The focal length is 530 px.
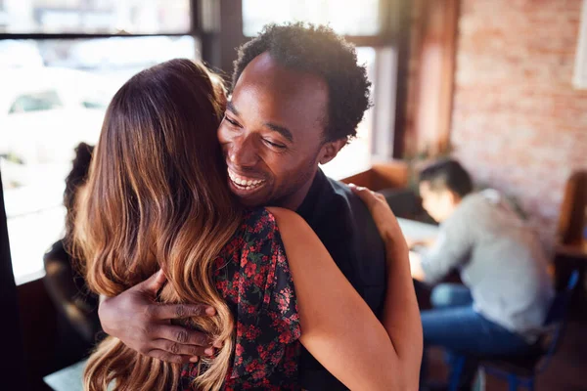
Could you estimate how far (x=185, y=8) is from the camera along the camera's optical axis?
93cm

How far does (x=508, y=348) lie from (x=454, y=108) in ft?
6.23

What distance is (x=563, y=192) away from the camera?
3166 mm

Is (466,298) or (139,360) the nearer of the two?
(139,360)

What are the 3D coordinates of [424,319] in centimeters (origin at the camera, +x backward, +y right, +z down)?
(-202, 50, 47)

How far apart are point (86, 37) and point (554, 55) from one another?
297 centimetres

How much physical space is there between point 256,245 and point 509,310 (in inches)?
60.4

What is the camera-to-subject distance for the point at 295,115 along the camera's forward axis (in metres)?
0.58

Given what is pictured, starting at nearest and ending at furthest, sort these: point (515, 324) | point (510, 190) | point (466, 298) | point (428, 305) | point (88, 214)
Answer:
point (88, 214), point (515, 324), point (466, 298), point (428, 305), point (510, 190)

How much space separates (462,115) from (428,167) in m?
1.45

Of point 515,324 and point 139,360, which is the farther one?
point 515,324

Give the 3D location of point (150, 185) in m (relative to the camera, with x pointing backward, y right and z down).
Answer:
(-0.71, -0.19, -0.01)

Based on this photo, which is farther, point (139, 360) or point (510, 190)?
point (510, 190)

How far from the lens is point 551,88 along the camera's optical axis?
310 centimetres

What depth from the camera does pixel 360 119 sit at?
625 mm

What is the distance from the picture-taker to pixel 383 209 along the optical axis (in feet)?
2.58

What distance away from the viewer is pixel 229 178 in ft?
2.21

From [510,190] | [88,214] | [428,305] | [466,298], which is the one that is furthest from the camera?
[510,190]

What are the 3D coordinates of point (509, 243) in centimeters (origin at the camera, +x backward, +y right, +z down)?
(-188, 76, 17)

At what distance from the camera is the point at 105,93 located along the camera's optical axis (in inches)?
30.5

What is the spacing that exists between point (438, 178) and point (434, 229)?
9.3 inches

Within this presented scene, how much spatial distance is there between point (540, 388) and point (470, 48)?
2.02 metres

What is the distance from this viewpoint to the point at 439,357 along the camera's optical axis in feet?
8.83
